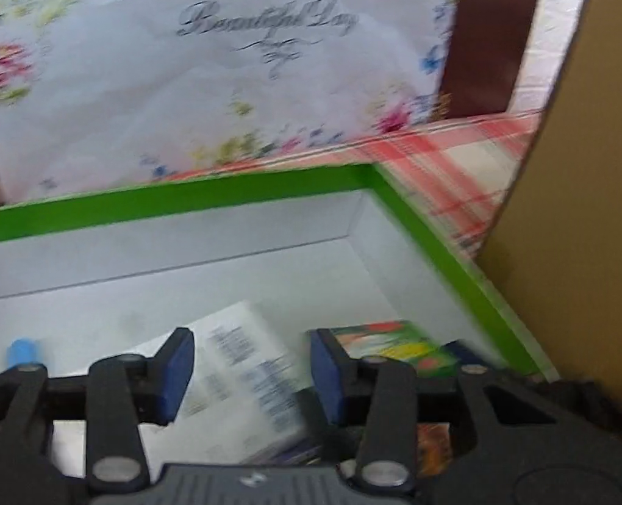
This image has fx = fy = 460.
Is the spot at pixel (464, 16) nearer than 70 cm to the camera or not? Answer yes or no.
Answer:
Yes
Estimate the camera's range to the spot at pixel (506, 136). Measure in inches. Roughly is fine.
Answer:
About 22 in.
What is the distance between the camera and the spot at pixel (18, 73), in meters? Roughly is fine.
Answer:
The camera is 0.24 m from the spot at pixel (18, 73).
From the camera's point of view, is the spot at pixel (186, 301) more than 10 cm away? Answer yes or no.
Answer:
Yes
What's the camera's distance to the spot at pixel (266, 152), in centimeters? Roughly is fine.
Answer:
The camera is 42 cm from the spot at pixel (266, 152).
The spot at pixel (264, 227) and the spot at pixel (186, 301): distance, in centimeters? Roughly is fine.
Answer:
They're about 7 cm apart.
